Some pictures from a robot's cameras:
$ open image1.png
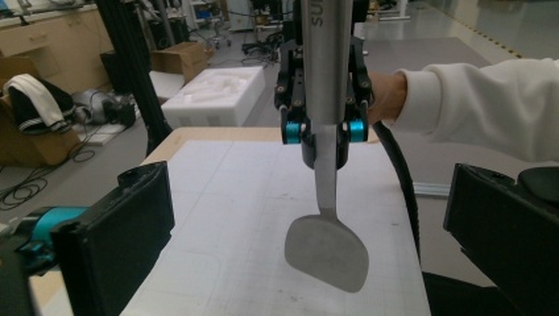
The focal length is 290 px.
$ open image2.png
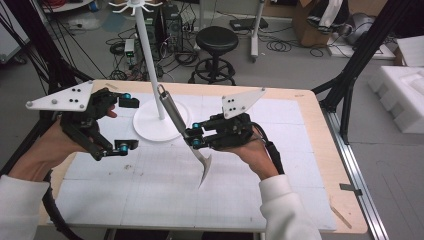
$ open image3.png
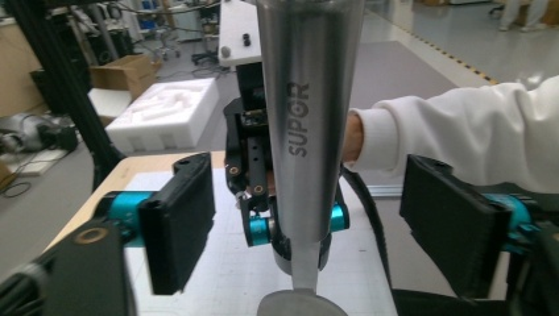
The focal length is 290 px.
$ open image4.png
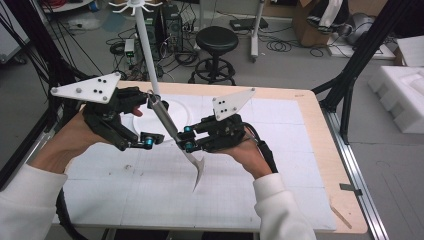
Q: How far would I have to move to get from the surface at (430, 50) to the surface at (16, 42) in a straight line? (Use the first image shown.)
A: The direct distance between the surface at (430, 50) and the surface at (16, 42) works out to 3.72 meters.
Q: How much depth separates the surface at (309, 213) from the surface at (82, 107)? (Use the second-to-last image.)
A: Behind the surface at (309, 213), at a greater camera distance, sits the surface at (82, 107), by 1.10 meters.
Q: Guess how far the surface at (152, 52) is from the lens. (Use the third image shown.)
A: The surface at (152, 52) lies at roughly 3.63 meters from the camera.
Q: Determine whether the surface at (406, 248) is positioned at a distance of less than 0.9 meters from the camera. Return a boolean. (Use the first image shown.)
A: True
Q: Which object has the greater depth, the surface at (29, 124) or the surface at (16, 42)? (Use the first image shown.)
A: Given the surface at (29, 124) and the surface at (16, 42), the farther one from the lens is the surface at (16, 42).
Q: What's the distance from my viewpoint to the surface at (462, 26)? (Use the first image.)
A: The surface at (462, 26) is at a depth of 3.73 meters.
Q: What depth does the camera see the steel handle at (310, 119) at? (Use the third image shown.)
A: The steel handle at (310, 119) appears at a camera distance of 0.08 meters.
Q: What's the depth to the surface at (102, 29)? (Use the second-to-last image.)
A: The surface at (102, 29) is at a depth of 3.00 meters.
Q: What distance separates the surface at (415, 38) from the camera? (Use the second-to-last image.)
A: Measured from the camera, the surface at (415, 38) is 3.64 meters away.
